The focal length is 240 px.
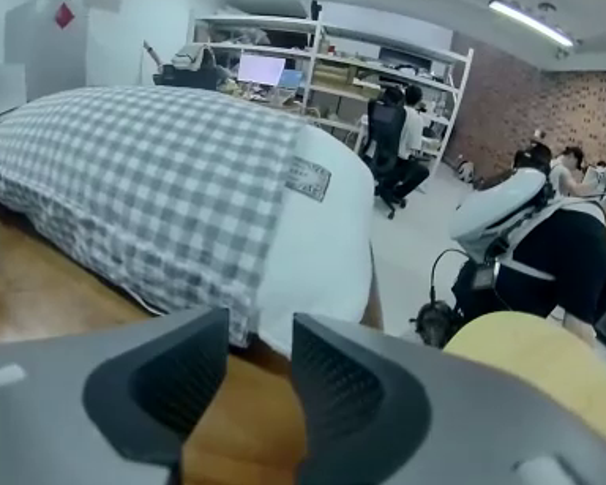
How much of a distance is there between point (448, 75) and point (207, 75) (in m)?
3.351

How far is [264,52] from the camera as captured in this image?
8.823ft

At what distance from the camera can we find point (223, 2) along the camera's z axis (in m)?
2.857

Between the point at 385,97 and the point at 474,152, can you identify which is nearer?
the point at 385,97

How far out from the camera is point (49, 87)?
2.905ft

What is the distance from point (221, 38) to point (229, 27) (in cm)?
25.3

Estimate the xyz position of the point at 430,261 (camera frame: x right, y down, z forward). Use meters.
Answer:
(1.024, 0.175, 1.896)

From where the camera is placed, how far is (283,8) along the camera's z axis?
10.385 ft

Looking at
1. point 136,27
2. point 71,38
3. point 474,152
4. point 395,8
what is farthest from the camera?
point 474,152

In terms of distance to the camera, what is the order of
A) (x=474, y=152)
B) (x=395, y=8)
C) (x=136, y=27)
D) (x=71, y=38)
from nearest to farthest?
(x=71, y=38), (x=136, y=27), (x=395, y=8), (x=474, y=152)

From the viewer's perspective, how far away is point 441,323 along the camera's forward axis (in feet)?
3.572

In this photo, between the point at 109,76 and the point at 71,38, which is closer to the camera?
the point at 71,38

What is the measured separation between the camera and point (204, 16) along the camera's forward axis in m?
2.423

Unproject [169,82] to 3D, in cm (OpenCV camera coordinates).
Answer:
(-140.4, -168.4, 193.3)

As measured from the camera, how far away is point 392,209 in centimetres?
231.8

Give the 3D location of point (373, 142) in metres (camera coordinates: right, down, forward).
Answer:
(0.690, -0.915, 2.129)

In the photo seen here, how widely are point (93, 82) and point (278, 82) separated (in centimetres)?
207.6

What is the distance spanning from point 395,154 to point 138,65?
3055mm

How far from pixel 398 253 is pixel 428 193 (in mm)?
1875

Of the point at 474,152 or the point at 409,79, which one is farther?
the point at 474,152

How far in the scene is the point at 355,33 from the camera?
2.484 metres

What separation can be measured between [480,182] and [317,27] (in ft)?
14.044

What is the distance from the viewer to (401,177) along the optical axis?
7.256 feet
